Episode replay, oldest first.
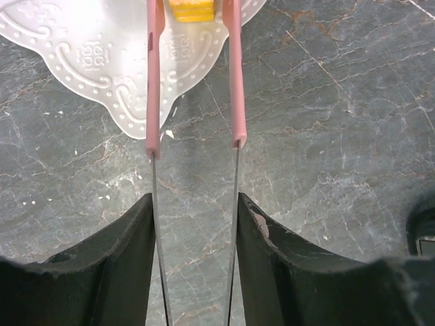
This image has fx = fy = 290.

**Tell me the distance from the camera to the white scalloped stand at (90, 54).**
~20.0 cm

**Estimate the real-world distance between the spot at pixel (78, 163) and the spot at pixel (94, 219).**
~4.8 cm

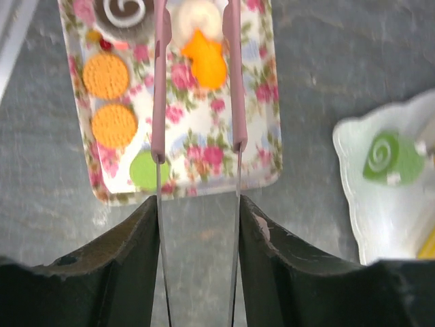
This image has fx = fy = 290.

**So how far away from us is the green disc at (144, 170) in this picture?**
~32.0 cm

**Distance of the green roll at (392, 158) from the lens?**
~32.4 cm

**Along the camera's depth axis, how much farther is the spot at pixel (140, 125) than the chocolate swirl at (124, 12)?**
~4.8 cm

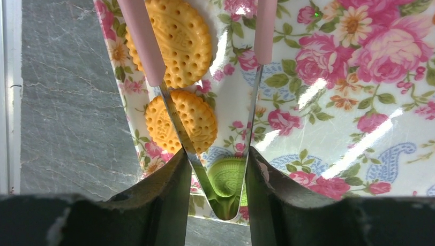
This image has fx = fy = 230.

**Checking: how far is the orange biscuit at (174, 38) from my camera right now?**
~11.8 cm

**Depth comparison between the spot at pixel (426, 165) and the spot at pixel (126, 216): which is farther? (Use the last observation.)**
the spot at pixel (426, 165)

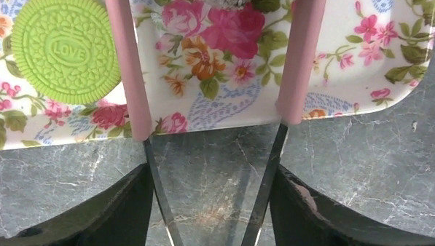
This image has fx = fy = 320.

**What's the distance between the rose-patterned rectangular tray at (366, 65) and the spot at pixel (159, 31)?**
~9.1 cm

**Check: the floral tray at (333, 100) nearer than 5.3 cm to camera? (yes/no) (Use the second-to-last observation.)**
no

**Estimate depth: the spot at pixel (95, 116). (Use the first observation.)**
~22.0 cm

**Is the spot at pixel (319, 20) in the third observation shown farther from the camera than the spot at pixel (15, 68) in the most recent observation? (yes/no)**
no

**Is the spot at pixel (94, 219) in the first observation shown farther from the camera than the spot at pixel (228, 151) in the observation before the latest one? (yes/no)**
yes

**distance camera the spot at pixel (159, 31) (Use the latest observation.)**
~13.0 cm

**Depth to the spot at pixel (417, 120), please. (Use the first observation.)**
~24.4 cm

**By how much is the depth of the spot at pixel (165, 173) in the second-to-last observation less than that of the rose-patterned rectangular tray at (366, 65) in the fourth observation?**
4.2 cm

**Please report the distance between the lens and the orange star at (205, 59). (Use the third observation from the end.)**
~29.0 cm

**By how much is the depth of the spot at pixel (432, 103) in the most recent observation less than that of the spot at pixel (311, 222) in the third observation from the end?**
21.8 cm

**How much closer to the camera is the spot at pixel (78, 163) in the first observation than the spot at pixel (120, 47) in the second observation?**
6.9 cm

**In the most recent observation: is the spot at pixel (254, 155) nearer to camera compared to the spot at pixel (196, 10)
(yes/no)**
no

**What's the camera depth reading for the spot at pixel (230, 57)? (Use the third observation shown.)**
~12.7 cm

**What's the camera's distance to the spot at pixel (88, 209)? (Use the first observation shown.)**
~23.3 cm

